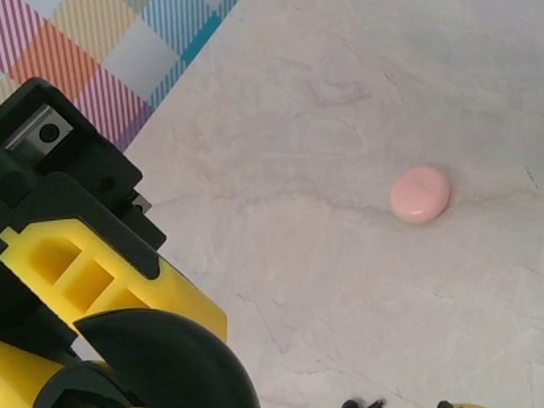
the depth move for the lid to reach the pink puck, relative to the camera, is farther
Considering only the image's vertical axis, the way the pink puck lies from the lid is up.
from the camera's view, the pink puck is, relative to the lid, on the right.
